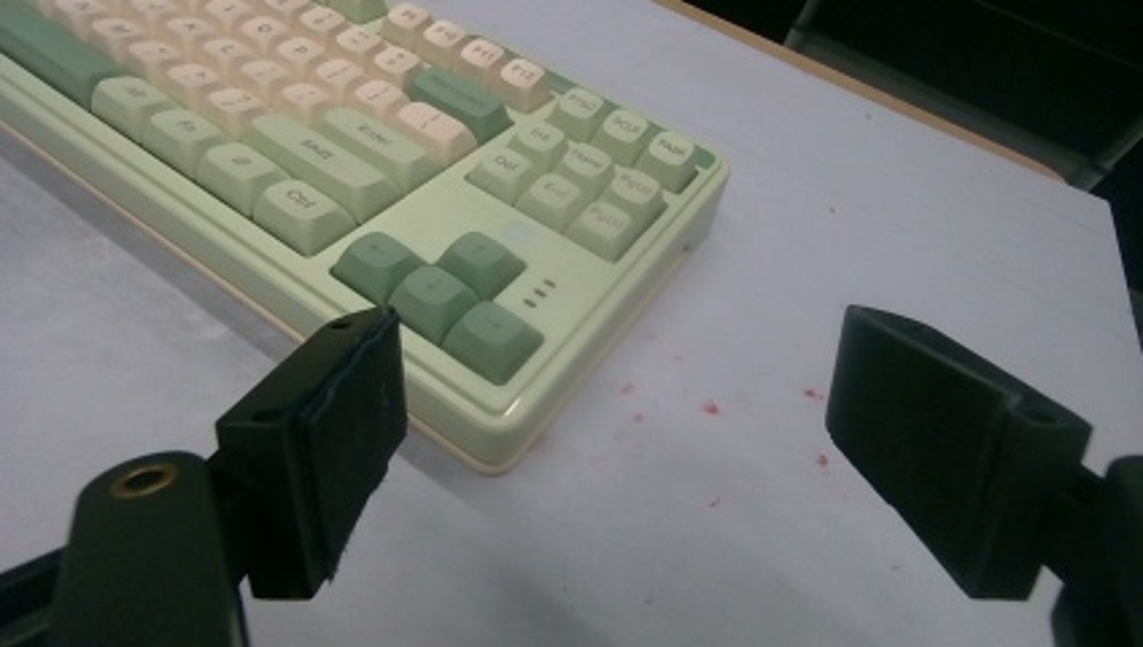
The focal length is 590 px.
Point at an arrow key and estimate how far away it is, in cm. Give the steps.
Location: (438, 297)
Edge pixels: (408, 325), (452, 278)
Size in the image = sqrt((452 - 408)^2 + (325 - 278)^2) = 64 px
Actual size: about 1.6 cm
Depth = focal length * actual size / size in the image = 590 * 1.6 / 64 = 14.8 cm
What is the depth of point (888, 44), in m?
1.418
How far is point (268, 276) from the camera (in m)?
0.154
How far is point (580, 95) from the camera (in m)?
0.217
